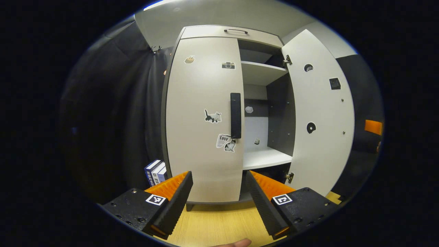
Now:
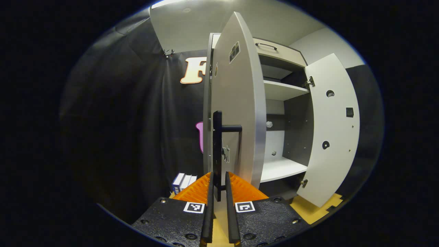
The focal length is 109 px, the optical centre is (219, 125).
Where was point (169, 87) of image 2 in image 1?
[154, 79]
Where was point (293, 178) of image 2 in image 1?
[279, 169]
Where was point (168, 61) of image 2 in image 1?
[155, 56]
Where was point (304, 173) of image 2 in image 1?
[289, 164]
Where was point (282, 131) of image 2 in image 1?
[265, 118]
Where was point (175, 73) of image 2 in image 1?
[161, 67]
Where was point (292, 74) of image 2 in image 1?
[272, 58]
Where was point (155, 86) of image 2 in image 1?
[141, 79]
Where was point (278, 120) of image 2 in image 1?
[260, 106]
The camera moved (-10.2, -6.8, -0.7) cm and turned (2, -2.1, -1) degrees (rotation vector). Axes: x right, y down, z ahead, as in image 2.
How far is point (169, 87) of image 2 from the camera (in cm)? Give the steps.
Same point in image 1: (154, 79)
Lens distortion: too large to triangulate
Depth by eye ~ 72.1 cm
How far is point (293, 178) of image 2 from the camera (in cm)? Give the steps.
Same point in image 1: (279, 169)
Lens distortion: too large to triangulate
Depth by eye ~ 44.7 cm
